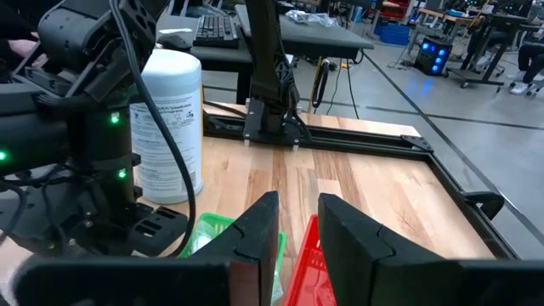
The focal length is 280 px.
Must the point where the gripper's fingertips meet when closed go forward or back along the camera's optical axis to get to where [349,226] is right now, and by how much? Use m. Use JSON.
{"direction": "back", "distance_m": 0.035}

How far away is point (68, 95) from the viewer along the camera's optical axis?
0.203 metres

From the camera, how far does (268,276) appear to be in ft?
0.252

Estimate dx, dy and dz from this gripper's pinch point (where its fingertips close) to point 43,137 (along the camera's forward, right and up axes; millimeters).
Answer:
(94, -180, 31)

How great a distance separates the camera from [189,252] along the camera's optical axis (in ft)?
0.992

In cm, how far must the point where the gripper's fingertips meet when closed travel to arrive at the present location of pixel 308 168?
46.2

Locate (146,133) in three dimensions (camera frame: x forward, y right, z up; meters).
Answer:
(0.358, -0.163, 0.027)

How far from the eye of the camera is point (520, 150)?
274.2cm

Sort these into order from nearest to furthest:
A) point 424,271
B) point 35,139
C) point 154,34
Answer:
point 424,271 < point 35,139 < point 154,34

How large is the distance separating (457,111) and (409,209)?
3585 mm

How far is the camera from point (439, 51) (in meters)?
4.386

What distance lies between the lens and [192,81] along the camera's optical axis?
34.9 centimetres

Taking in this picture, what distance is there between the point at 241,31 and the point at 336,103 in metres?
2.107

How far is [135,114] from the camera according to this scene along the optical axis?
1.133 ft

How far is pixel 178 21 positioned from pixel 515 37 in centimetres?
493.9

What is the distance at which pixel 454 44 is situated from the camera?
4663 millimetres

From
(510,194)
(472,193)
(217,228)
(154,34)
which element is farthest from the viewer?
(510,194)

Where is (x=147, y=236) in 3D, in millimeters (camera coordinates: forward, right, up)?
(259, -117, -78)

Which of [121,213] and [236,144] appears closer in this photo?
[121,213]

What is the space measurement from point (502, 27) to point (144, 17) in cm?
509.4

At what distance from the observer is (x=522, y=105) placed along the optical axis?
12.528ft

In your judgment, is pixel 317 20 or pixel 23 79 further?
pixel 317 20

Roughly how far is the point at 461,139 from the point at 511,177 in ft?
1.906

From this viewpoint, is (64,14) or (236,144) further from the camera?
(236,144)

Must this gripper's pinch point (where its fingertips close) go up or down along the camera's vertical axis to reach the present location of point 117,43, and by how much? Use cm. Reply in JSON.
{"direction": "up", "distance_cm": 10.6}

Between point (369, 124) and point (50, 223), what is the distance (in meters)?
0.712

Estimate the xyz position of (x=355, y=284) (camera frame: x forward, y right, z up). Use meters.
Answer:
(0.070, 0.021, -0.033)
